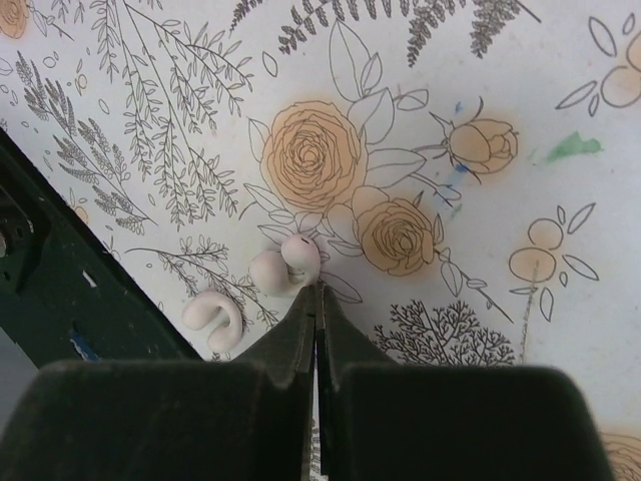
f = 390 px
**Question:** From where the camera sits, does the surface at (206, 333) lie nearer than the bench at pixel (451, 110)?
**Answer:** No

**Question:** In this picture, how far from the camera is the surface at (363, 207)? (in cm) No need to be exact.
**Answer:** The depth is 14 cm.

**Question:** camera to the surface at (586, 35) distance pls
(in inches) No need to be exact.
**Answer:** The depth is 4 in.

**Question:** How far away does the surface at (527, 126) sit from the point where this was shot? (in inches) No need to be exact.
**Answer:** 4 in.

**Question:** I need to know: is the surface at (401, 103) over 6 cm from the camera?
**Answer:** Yes

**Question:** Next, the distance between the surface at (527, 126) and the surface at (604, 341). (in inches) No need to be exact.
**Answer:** Best guess: 3 in.

